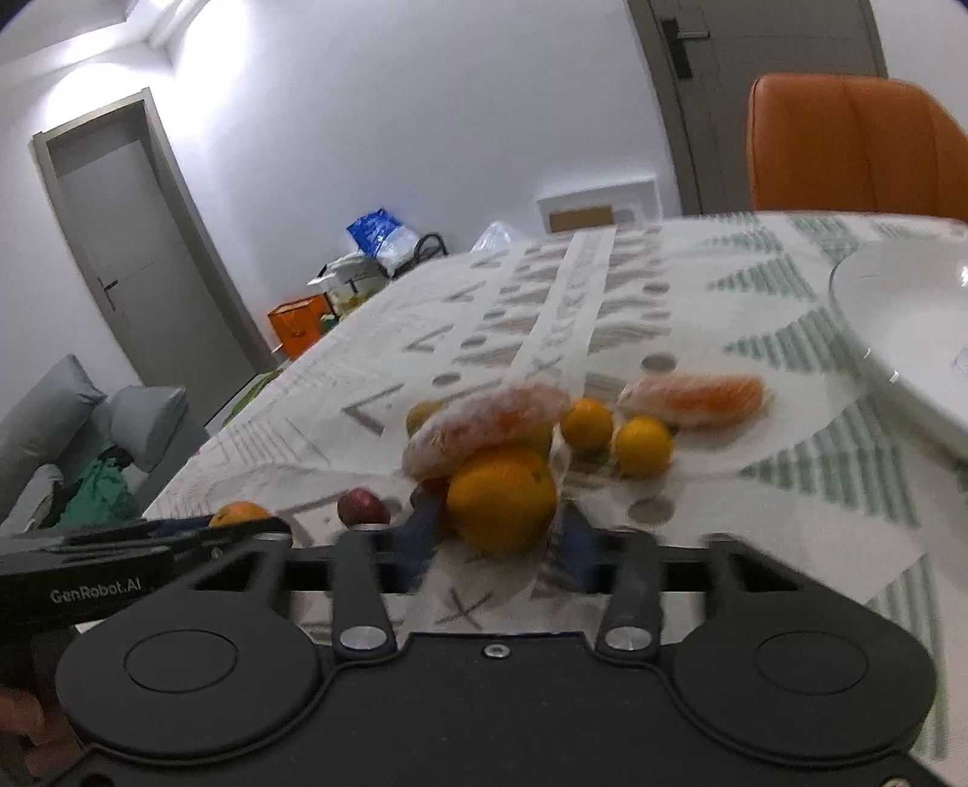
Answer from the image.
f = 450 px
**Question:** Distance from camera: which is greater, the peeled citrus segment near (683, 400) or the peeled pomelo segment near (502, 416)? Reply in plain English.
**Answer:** Looking at the peeled citrus segment near (683, 400) and the peeled pomelo segment near (502, 416), the one further back is the peeled citrus segment.

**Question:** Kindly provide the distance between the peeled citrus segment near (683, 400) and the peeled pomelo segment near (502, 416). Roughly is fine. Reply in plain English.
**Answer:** As the crow flies, the peeled citrus segment near (683, 400) to the peeled pomelo segment near (502, 416) is 83 millimetres.

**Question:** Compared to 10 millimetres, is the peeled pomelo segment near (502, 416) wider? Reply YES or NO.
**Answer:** YES.

